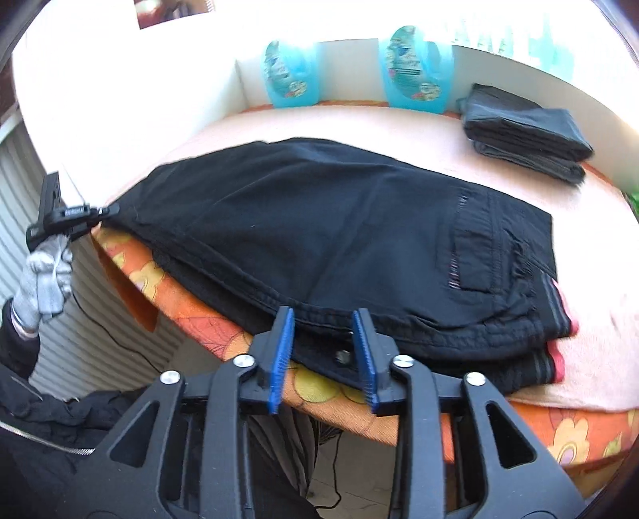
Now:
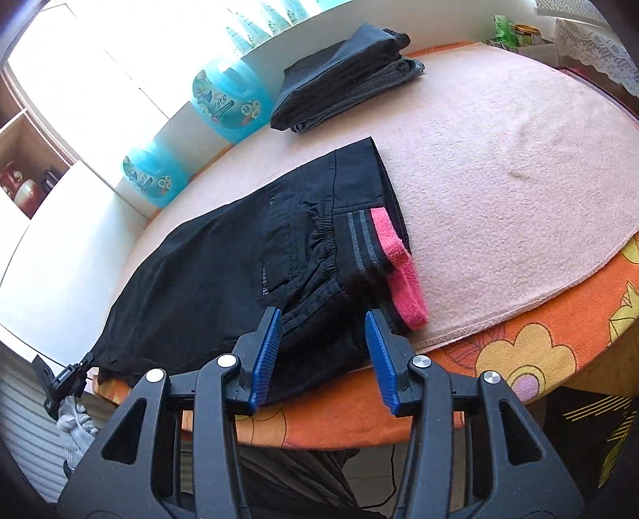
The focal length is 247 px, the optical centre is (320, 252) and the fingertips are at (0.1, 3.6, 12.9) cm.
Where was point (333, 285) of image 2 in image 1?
[539, 326]
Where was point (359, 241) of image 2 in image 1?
[552, 301]
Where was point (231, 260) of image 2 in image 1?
[408, 224]
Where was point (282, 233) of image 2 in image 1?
[482, 242]
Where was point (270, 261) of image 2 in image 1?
[466, 259]
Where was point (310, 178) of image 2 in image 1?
[504, 210]
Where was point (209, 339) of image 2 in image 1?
[368, 294]
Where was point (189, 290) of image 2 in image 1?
[339, 218]
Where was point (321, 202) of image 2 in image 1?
[523, 243]
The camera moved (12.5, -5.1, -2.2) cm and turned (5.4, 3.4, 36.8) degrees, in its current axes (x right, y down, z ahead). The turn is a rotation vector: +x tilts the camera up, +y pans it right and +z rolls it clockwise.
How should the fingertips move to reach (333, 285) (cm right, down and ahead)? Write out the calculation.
Match in image 1: (539, 326)
Lens distortion: too large to triangulate
Depth by eye ≈ 13.6 cm
Right of the camera = (x - centre x) * depth / focal length = (333 - 320) * 13.6 / 247 = 0.7 cm
Down from the camera = (y - centre y) * depth / focal length = (285 - 252) * 13.6 / 247 = 1.8 cm
Offset = (right, down, depth) - fingertips = (0.7, 1.8, 13.6) - (0.1, 3.6, 12.9) = (0.6, -1.8, 0.7) cm
Would the fingertips close on that exact spot? maybe
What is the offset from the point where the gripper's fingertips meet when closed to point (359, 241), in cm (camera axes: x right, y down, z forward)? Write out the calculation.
Match in image 1: (552, 301)
Lens distortion: too large to triangulate
Depth by eye ≈ 14.2 cm
Right of the camera = (x - centre x) * depth / focal length = (359 - 320) * 14.2 / 247 = 2.2 cm
Down from the camera = (y - centre y) * depth / focal length = (241 - 252) * 14.2 / 247 = -0.6 cm
Offset = (right, down, depth) - fingertips = (2.2, -0.6, 14.2) - (0.1, 3.6, 12.9) = (2.1, -4.2, 1.3) cm
Would the fingertips close on that exact spot? no
